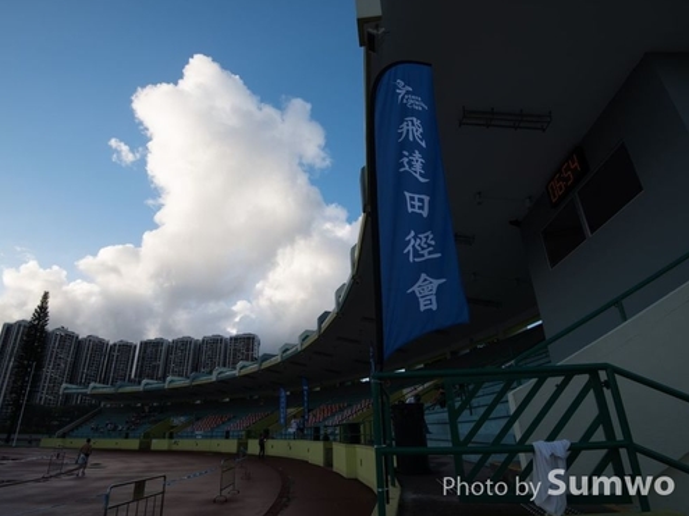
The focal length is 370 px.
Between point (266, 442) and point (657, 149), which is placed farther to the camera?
point (266, 442)

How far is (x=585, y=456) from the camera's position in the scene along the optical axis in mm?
4477

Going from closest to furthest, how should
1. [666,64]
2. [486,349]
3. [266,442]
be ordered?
1. [666,64]
2. [486,349]
3. [266,442]

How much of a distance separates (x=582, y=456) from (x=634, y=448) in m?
2.33

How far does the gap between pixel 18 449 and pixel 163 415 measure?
1662 cm

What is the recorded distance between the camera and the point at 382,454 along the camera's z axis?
2696 mm

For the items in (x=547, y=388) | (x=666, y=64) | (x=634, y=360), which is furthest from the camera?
(x=666, y=64)

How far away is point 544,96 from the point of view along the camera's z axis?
23.3ft

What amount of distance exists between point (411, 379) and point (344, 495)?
8.98 metres

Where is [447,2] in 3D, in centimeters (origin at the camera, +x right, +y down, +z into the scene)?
(146, -365, 536)

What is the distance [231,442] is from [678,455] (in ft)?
116

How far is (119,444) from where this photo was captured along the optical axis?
43967mm

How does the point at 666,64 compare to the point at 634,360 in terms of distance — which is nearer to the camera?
the point at 634,360

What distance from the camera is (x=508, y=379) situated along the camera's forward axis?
311 centimetres

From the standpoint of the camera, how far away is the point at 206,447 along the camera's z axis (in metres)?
36.8

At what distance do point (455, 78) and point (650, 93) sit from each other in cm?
337

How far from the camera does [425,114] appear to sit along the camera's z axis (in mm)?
4803

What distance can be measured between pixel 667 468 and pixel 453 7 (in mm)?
6184

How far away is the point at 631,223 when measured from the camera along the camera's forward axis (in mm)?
7059

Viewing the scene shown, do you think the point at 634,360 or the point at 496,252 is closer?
the point at 634,360

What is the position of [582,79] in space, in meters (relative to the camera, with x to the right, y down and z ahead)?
(4.30, -3.22, 6.85)

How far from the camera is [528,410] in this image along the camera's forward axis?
17.4ft

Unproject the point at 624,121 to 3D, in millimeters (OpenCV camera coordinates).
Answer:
(5306, -2585, 7191)
